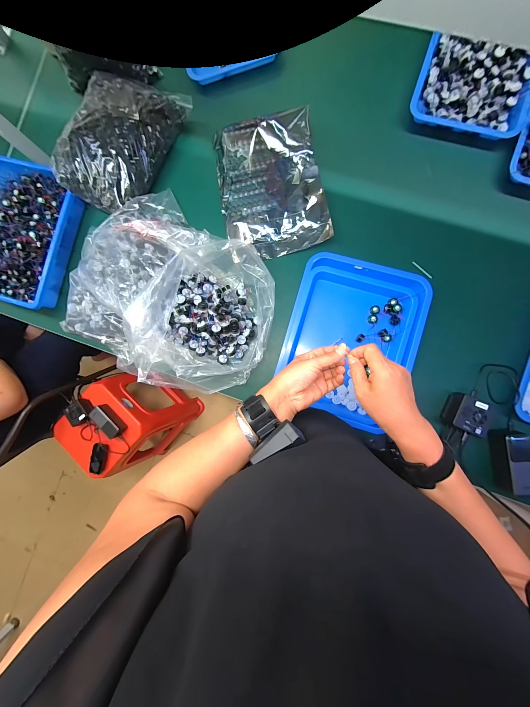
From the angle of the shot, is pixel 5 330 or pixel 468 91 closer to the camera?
pixel 468 91

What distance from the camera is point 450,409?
54.3 cm

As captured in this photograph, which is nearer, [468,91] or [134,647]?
[134,647]

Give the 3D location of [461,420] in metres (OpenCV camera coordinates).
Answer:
(0.435, 0.149, 0.519)

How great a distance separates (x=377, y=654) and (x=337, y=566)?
4.0 cm

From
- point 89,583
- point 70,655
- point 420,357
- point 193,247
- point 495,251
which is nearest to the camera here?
point 70,655

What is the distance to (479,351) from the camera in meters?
0.721

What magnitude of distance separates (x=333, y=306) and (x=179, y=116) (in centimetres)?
64.3

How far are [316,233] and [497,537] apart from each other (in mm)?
615

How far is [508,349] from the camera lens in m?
0.683

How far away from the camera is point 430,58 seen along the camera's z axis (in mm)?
558

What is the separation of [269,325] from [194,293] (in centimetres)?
18.6

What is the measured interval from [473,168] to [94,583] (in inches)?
38.86

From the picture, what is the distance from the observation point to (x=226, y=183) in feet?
1.972

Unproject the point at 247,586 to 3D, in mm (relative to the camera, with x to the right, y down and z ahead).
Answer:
(-11, 143, 144)

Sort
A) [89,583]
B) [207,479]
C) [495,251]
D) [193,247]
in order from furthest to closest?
[495,251] > [193,247] > [207,479] > [89,583]

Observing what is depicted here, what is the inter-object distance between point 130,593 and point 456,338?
37.02 inches

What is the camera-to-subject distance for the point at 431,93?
22.38 inches

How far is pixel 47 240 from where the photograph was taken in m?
0.615

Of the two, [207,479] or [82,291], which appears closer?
[207,479]

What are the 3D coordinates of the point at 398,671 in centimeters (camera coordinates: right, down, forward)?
(7.3, 17.4, 12.8)

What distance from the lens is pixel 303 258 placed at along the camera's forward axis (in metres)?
0.615

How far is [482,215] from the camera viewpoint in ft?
2.099
